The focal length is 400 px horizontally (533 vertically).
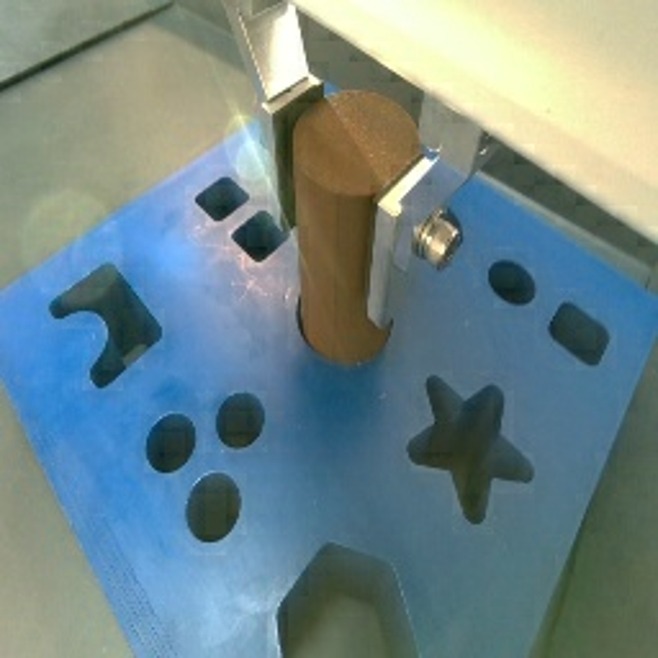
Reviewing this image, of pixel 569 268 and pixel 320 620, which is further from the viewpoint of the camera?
pixel 569 268

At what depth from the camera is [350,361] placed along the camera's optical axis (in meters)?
0.166

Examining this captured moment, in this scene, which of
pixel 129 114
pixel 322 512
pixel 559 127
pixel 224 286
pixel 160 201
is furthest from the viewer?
pixel 129 114

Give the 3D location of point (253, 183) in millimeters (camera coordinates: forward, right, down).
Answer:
(225, -38, -61)

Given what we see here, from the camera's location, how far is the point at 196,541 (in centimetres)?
13.4

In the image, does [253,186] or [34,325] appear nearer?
[34,325]

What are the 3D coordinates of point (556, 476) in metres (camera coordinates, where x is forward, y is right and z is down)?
(0.147, 0.087, 0.041)

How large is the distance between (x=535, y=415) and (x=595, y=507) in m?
0.064

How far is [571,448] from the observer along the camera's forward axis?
0.499ft

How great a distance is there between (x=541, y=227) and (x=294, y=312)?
0.137 meters

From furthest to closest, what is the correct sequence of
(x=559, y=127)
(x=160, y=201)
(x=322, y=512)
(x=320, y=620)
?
(x=160, y=201) → (x=320, y=620) → (x=322, y=512) → (x=559, y=127)

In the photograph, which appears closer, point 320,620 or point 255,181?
point 320,620

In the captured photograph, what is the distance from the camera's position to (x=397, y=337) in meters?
0.175

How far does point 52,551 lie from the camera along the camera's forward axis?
179 millimetres

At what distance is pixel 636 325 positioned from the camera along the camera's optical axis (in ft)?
0.595

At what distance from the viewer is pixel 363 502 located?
14.1 cm

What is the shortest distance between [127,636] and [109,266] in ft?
0.419

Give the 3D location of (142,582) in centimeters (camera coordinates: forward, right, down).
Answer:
(12.8, -5.7, 6.1)

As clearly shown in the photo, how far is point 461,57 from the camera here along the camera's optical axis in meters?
0.074

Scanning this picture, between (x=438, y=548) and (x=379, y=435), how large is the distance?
0.036m

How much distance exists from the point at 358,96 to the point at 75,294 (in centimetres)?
14.8

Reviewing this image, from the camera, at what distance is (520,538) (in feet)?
0.446

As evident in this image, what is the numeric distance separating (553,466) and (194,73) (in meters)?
0.378
